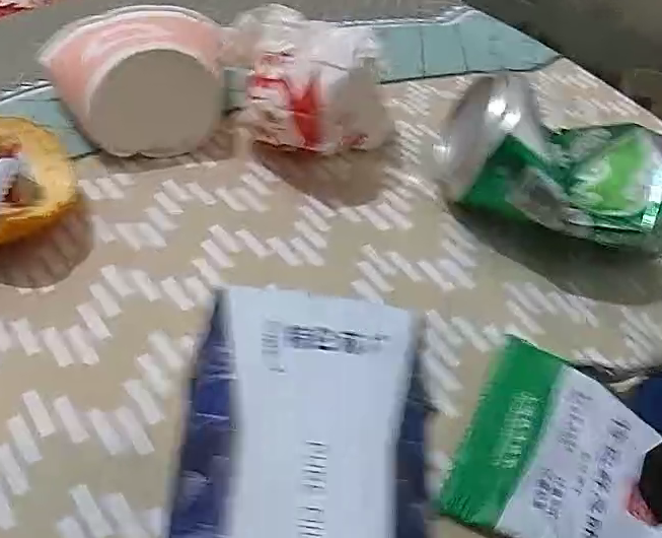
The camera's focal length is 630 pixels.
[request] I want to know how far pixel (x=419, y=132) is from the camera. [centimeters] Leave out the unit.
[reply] 30.1
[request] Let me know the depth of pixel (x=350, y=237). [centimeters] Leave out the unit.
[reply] 23.0
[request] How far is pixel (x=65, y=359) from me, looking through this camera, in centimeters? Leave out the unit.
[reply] 17.0
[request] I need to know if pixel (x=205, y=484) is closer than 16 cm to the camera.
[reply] Yes
